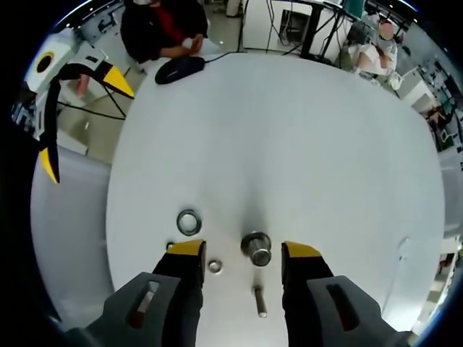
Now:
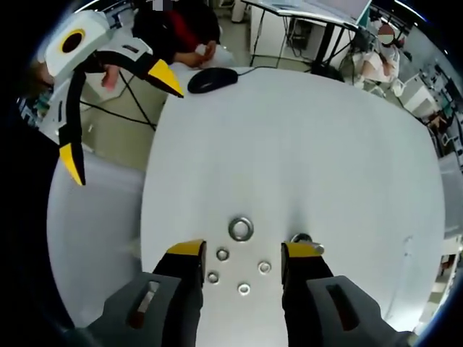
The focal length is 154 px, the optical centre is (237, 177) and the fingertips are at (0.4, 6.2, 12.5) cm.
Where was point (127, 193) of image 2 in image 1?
[97, 185]
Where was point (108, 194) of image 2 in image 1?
[79, 186]
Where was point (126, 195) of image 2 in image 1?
[96, 187]
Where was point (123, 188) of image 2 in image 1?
[93, 181]
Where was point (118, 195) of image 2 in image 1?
[89, 188]
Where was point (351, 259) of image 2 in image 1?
[343, 258]
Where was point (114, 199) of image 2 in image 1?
[85, 191]
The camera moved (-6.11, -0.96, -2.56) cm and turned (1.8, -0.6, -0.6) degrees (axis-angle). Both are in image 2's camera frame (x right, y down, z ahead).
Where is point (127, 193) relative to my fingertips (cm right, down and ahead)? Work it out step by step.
In image 1: (97, 185)
Lens distortion: too large to triangulate
Depth by eye: about 22.3 cm
Right of the camera: about -19.6 cm
Down from the camera: about 2.9 cm
Offset = (right, down, depth) - fingertips = (-19.6, 2.9, 22.3) - (0.4, 6.2, 12.5) = (-20.0, -3.3, 9.8) cm
Between the fingers? no
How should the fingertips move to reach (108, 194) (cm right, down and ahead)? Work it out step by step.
In image 1: (79, 186)
Lens distortion: too large to triangulate
Depth by eye: about 18.7 cm
Right of the camera: about -21.4 cm
Down from the camera: about 2.8 cm
Offset = (right, down, depth) - fingertips = (-21.4, 2.8, 18.7) - (0.4, 6.2, 12.5) = (-21.8, -3.4, 6.2) cm
Between the fingers? no
